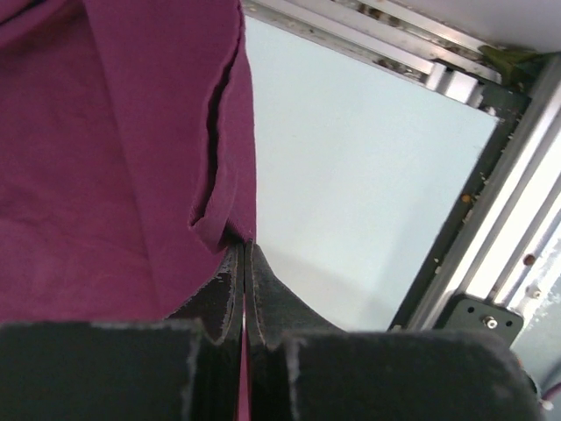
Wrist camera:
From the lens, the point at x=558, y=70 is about 0.326 m away.
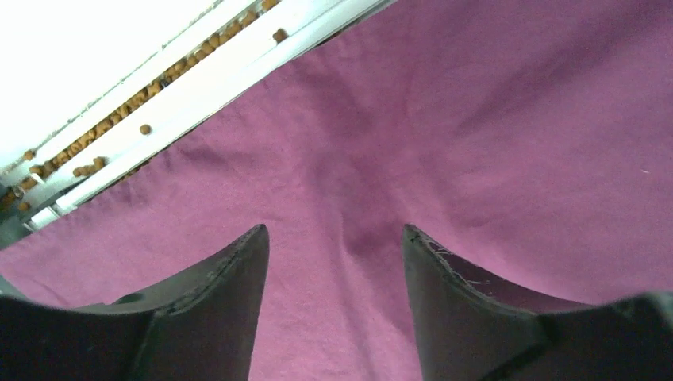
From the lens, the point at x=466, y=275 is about 0.089 m away.
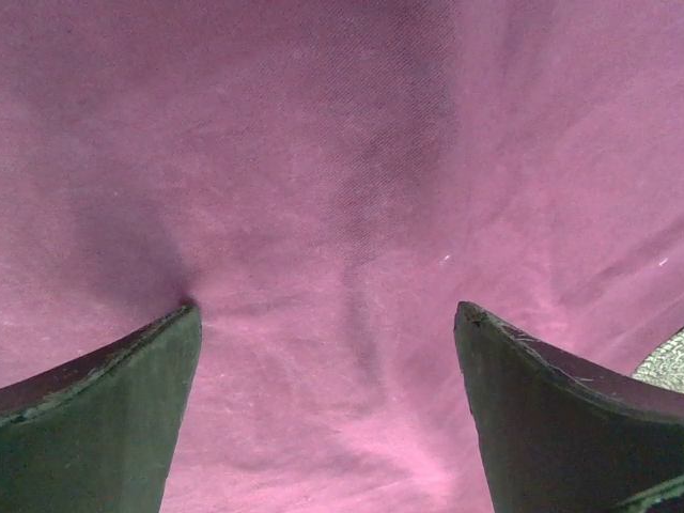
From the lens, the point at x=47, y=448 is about 0.069 m away.
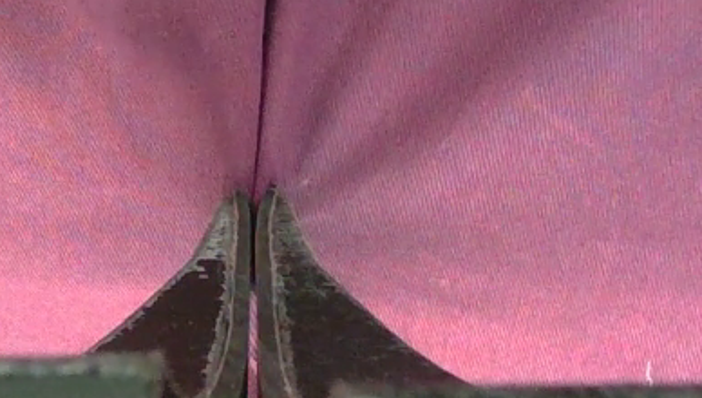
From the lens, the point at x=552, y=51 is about 0.136 m away.
